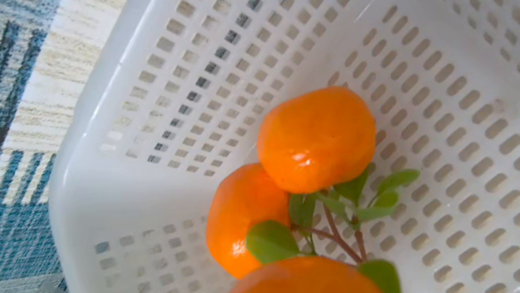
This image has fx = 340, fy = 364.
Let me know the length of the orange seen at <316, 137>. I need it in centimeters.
5.9cm
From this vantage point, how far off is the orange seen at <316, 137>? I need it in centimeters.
15.5cm
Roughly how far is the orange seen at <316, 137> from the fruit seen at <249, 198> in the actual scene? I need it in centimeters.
5.3cm
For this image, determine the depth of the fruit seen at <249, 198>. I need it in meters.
0.183m
